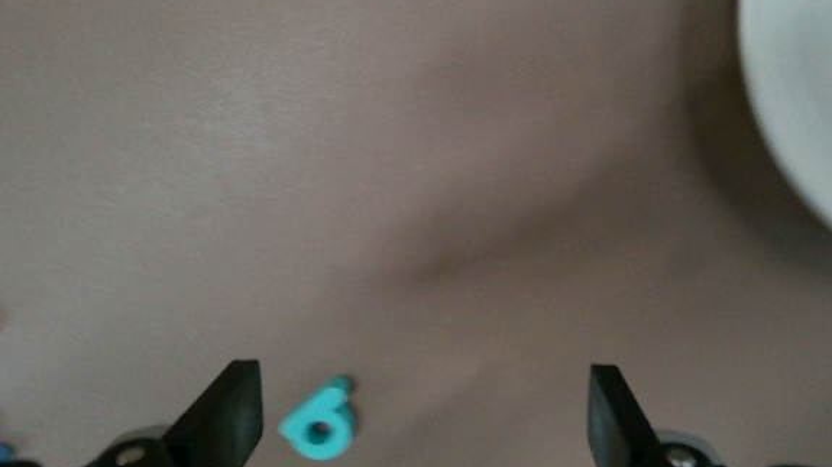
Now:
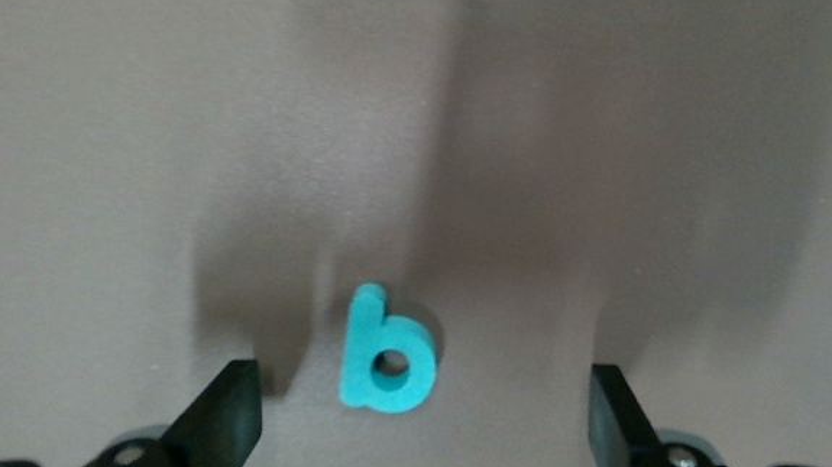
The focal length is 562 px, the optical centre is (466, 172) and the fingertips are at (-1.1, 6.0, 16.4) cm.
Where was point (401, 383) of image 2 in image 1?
[325, 440]
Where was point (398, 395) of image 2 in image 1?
[323, 448]
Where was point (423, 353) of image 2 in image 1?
[343, 426]
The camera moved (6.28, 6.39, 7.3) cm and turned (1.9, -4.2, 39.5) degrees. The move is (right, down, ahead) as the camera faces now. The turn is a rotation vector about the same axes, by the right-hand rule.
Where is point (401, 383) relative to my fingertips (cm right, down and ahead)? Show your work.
In image 1: (325, 440)
Lens distortion: small
Without the rotation = (325, 440) rotated by (-1.9, 4.2, -39.5) degrees = (573, 477)
Shift in x = 573 − 401 = 172 px
Pixels from centre = 573 − 466 = 107 px
Depth = (focal length × move right − pixels from centre × move ahead) / shift = (562 × 6.28 − 107 × 7.3) / 172 = (3529.36 − 781.1) / 172 = 2748.26 / 172 = 16.0 cm
Right of the camera = (x − centre x) × depth / focal length = (401 − 466) × 16.0 / 562 = -1.9 cm
Down from the camera = (y − centre y) × depth / focal length = (383 − 172) × 16.0 / 562 = 6.0 cm
Offset = (right, down, depth) − fingertips = (-1.9, 6.0, 16.0) − (-1.1, 6.0, 16.4) = (-0.8, 0.0, -0.4) cm
If I closed now, would that point be between the fingertips? yes
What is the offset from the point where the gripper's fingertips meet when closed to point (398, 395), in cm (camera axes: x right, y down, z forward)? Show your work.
In image 1: (323, 448)
Lens distortion: small
Without the rotation = (323, 448) rotated by (-1.9, 4.2, -39.5) degrees = (577, 484)
Shift in x = 577 − 398 = 179 px
Pixels from centre = 577 − 466 = 111 px
Depth = (focal length × move right − pixels from centre × move ahead) / shift = (562 × 6.28 − 111 × 7.3) / 179 = (3529.36 − 810.3) / 179 = 2719.06 / 179 = 15.2 cm
Right of the camera = (x − centre x) × depth / focal length = (398 − 466) × 15.2 / 562 = -1.8 cm
Down from the camera = (y − centre y) × depth / focal length = (395 − 172) × 15.2 / 562 = 6.0 cm
Offset = (right, down, depth) − fingertips = (-1.8, 6.0, 15.2) − (-1.1, 6.0, 16.4) = (-0.7, 0.0, -1.2) cm
If I closed now, would that point be between the fingertips? yes
